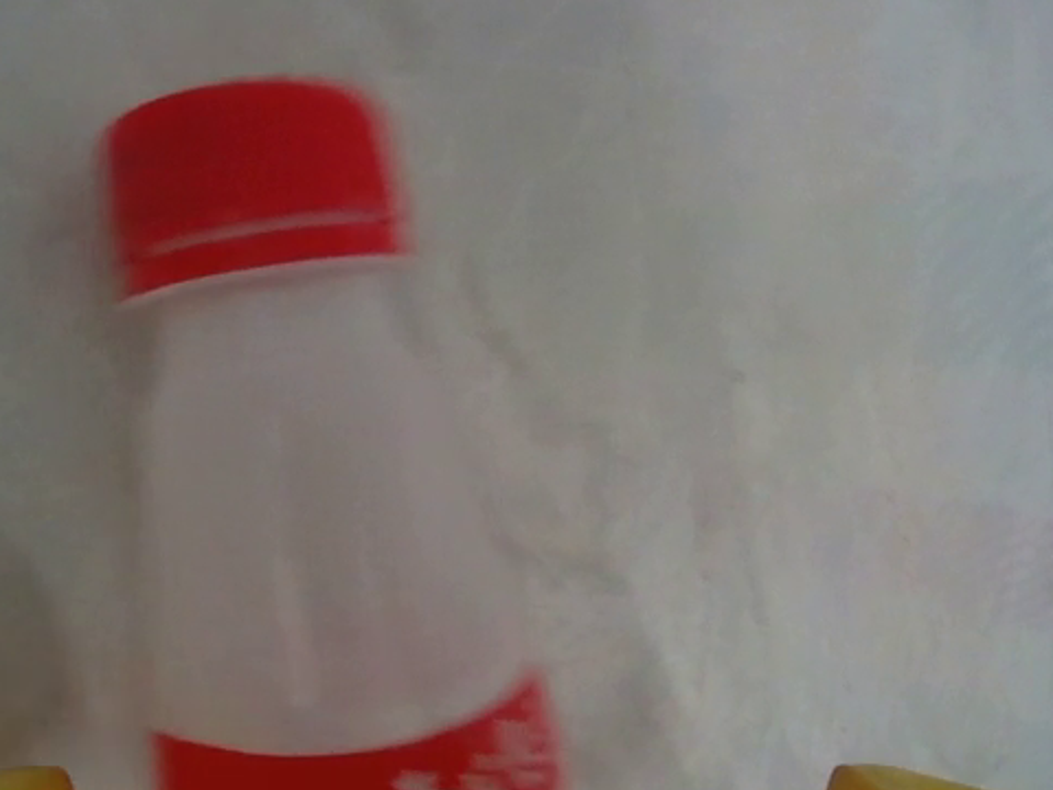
The width of the red cap at 231,176 is two centimetres.
The estimated length of the red cap at 231,176 is three centimetres.
